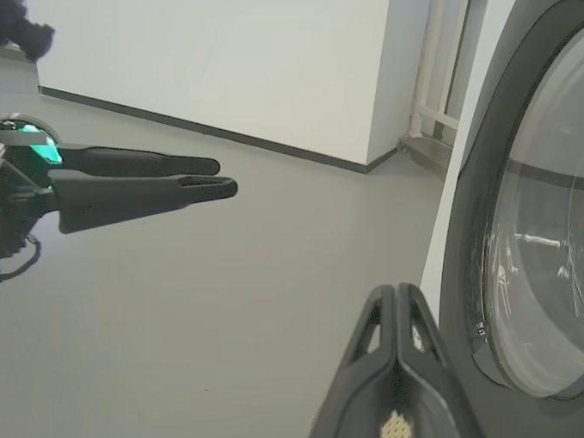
From the lens, the point at (320,329) is about 84.4 cm away.
The camera sees the point at (273,282) at a depth of 98.9 cm.
As far as I can tell, the point at (290,196) is 144.0 cm from the camera.
From the point at (320,329) to the point at (290,196) it is 66.7 cm.
The point at (135,398) has a depth from the camera of 69.2 cm.
The camera is separated from the point at (302,344) by 80.2 cm.
From the viewpoint of this photo, the point at (197,370) is 74.9 cm away.
